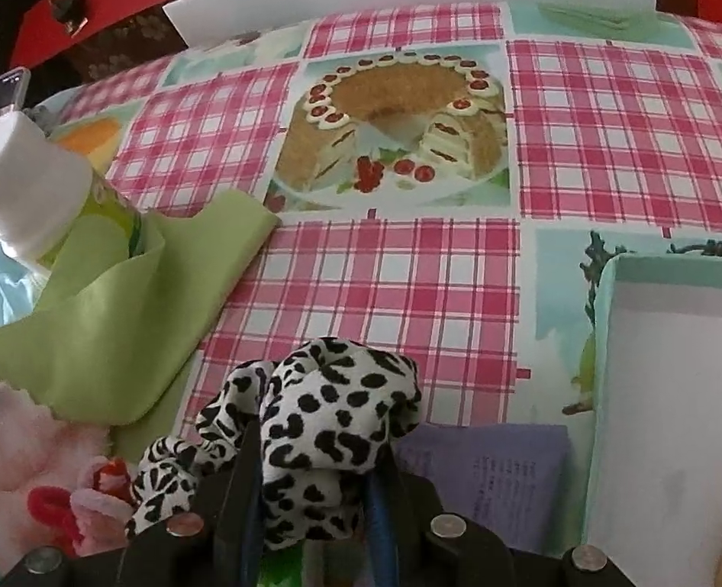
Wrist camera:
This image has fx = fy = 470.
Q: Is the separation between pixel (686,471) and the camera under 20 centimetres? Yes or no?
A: yes
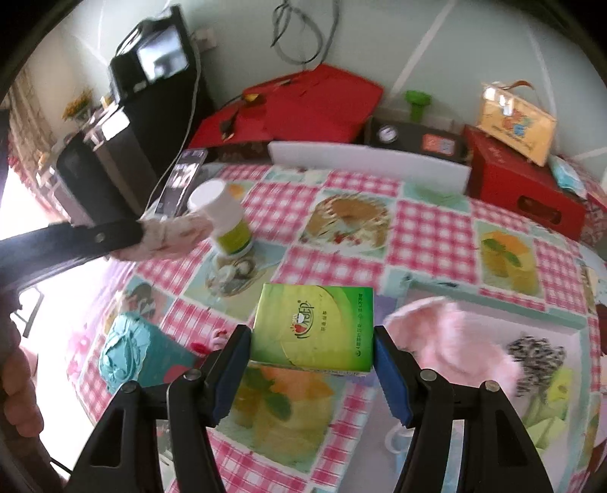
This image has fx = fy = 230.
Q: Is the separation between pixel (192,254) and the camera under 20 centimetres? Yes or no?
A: no
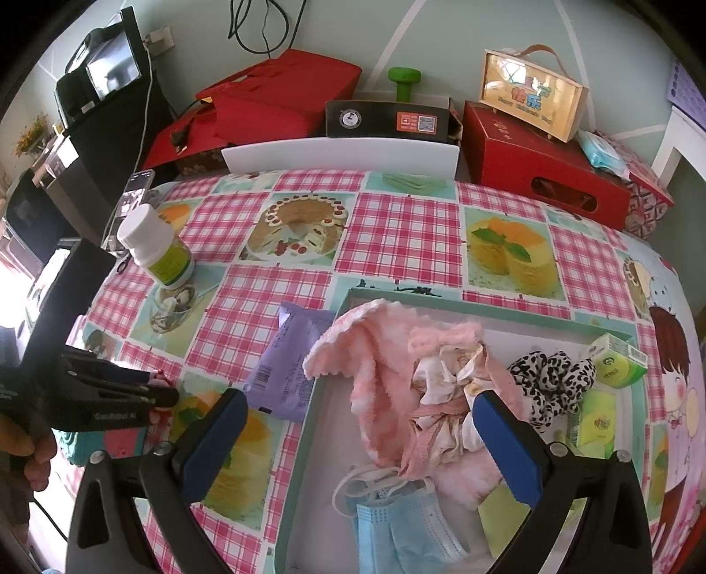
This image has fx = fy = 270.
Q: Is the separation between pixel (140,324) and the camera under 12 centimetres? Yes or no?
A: no
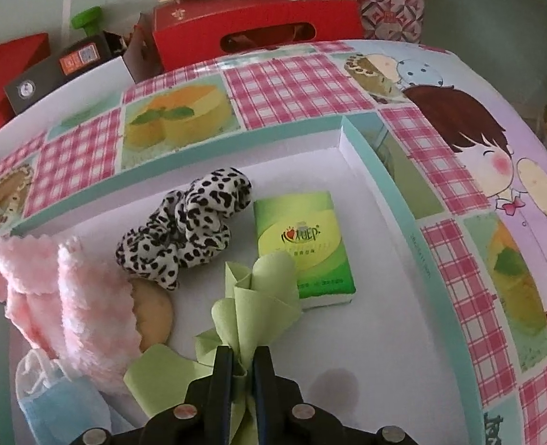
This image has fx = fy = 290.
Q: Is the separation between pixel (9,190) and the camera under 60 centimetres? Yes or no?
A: yes
